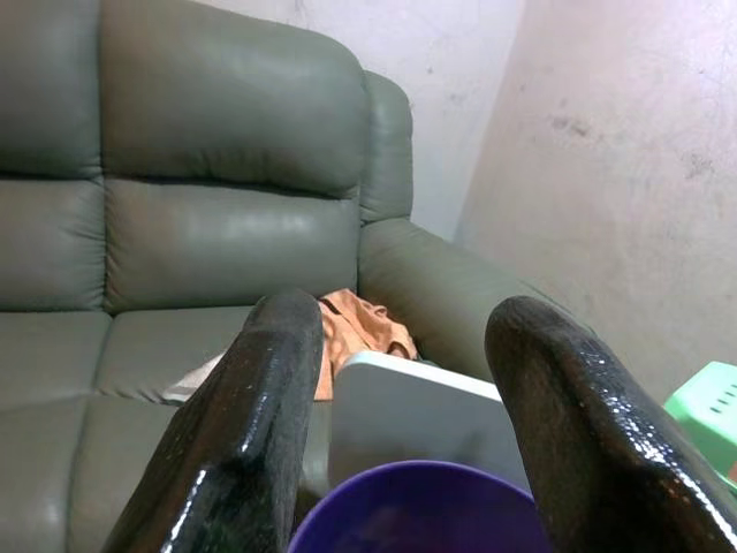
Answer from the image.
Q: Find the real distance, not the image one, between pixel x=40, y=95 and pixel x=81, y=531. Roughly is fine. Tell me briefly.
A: It's about 71 cm.
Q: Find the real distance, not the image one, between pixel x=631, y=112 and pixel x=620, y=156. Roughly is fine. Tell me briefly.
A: It's about 10 cm.
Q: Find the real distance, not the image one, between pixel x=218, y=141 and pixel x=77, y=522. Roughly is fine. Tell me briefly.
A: It's about 65 cm.
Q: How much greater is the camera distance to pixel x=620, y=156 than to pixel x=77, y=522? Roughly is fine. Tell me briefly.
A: Close to 57 cm.
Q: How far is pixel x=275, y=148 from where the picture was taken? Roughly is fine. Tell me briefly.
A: About 93 cm.
